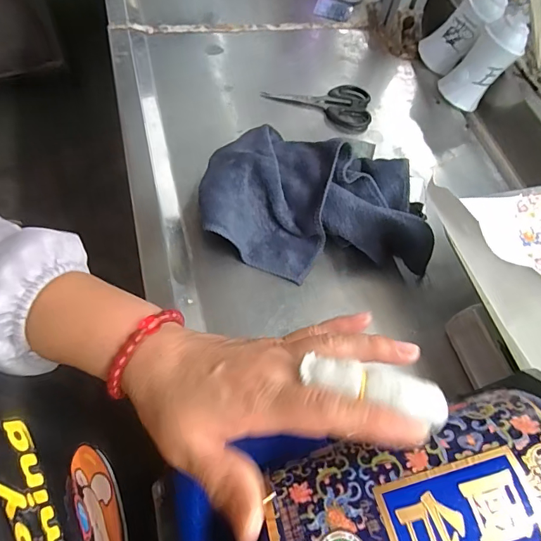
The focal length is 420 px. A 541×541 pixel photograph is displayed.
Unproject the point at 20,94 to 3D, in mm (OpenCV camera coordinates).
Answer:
(-767, -539, 1278)

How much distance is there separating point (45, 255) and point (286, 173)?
9.08 inches

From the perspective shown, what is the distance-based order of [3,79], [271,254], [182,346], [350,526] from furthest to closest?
[3,79], [271,254], [182,346], [350,526]

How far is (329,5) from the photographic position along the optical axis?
2.055ft

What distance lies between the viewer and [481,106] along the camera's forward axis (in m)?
0.572

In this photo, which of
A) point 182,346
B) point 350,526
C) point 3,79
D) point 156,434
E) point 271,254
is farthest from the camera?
point 3,79

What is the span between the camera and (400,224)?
0.375 meters

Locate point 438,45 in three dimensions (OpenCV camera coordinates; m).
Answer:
(0.226, -0.302, 0.560)

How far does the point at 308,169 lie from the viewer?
1.304 ft

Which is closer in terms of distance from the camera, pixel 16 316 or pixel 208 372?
pixel 208 372

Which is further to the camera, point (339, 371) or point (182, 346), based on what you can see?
point (182, 346)

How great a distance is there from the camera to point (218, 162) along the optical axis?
1.299ft

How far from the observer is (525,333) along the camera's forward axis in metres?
0.286

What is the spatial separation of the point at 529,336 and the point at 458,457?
0.130 metres

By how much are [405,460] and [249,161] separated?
11.24 inches

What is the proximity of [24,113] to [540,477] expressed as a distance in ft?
5.014

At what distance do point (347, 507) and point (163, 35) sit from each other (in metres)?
0.566

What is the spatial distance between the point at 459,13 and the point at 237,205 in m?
0.416

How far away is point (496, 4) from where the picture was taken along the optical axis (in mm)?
518

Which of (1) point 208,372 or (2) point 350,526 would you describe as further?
(1) point 208,372

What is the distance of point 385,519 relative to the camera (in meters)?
0.189

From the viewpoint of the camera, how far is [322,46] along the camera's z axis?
576mm

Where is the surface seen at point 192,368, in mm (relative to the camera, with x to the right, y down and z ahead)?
(-42, 53, 224)
